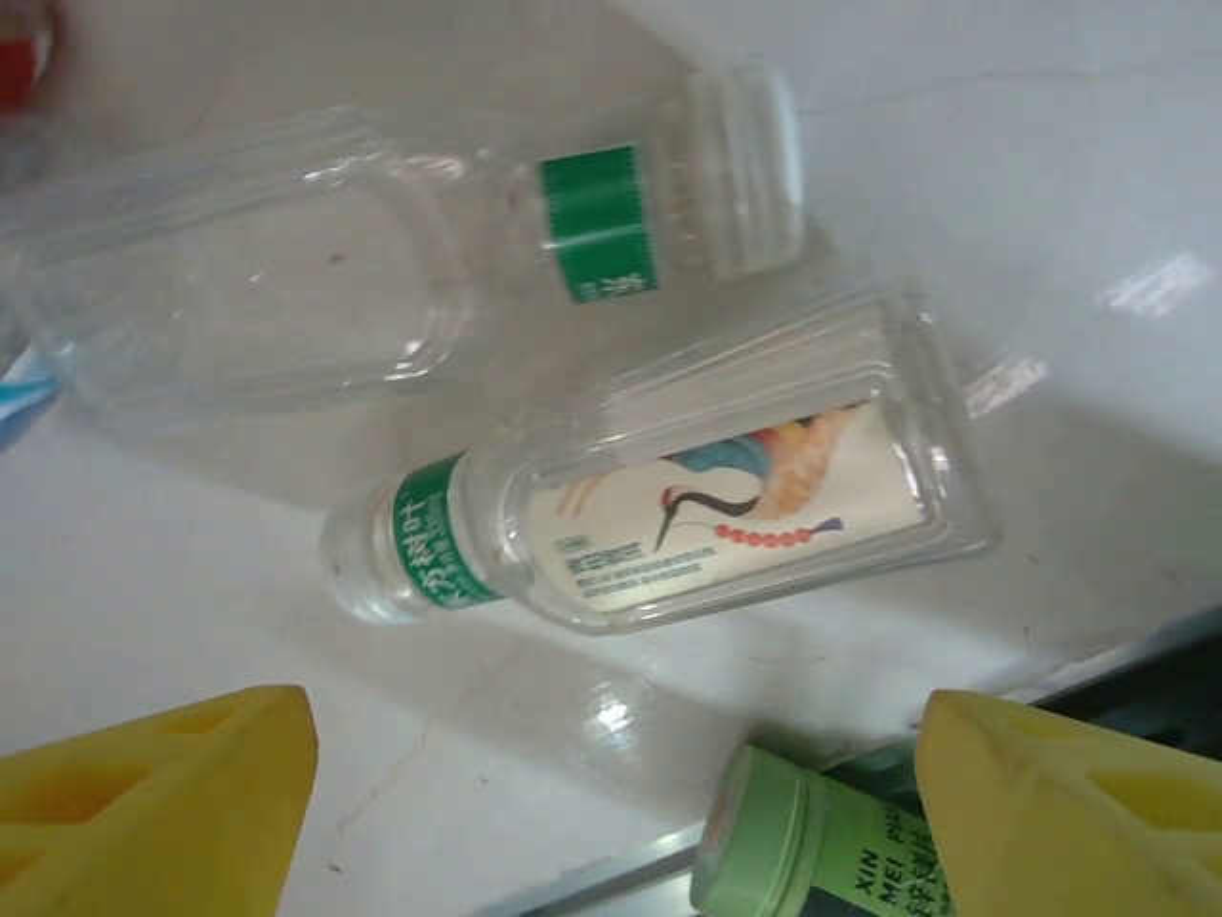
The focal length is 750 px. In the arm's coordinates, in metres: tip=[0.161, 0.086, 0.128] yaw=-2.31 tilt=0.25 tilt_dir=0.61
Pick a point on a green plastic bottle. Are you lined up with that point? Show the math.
Green plastic bottle: pixel (795, 845)
Going straight down, the gripper lands at: (690, 517)
Offset right in the picture ≈ 0.030 m
Offset up in the picture ≈ -0.110 m
Picture right, in the arm's axes = (cos(yaw), sin(yaw)) = (cos(-2.31), sin(-2.31)) = (-0.674, -0.739)
Picture up, in the arm's axes = (-sin(yaw), cos(yaw)) = (0.739, -0.674)
Move = offset right × picture right + offset up × picture up = 0.030 × (-0.674, -0.739) + (-0.110) × (0.739, -0.674) = (-0.102, 0.052) m
Goal = tip + move = (0.161, 0.086) + (-0.102, 0.052) = (0.059, 0.138) m
Length of the move = √((-0.102)² + 0.052²) = 0.114 m
Lined up (within 0.02 m)? 0.114 ≥ 0.02, so no
